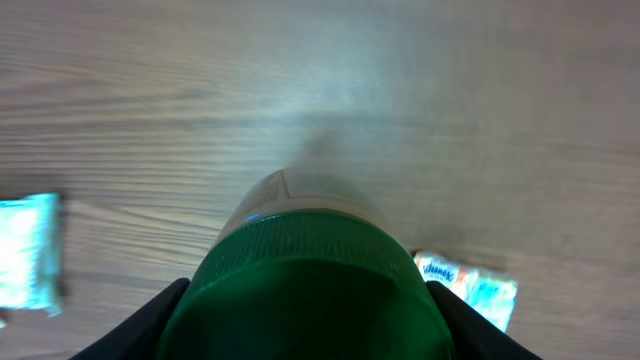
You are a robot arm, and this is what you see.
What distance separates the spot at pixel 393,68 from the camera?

299 mm

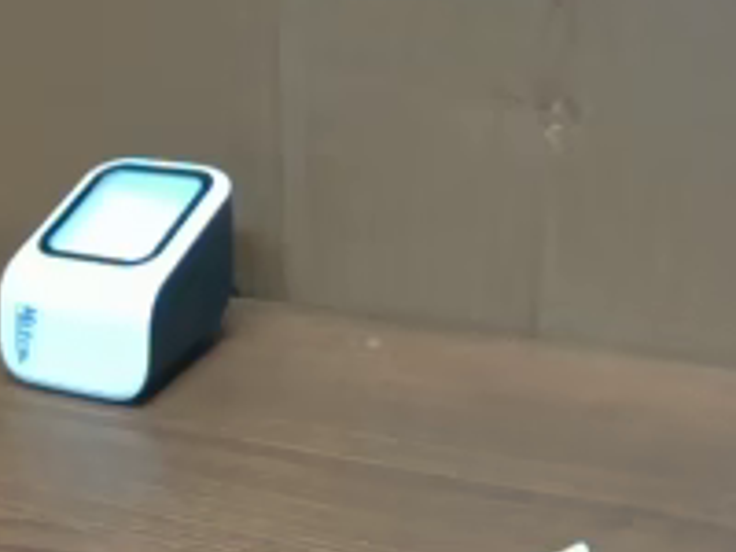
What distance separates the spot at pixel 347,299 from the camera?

693 mm

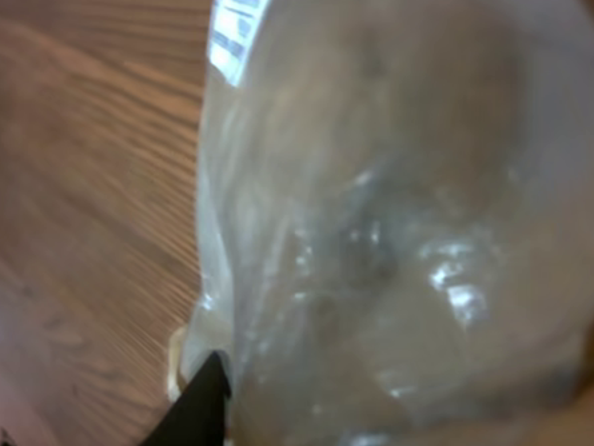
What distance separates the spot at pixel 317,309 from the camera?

133 mm

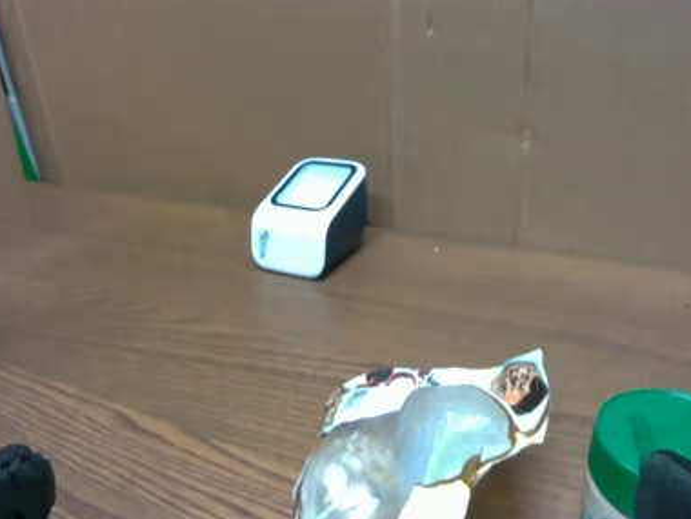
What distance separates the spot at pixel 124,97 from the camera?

874 mm

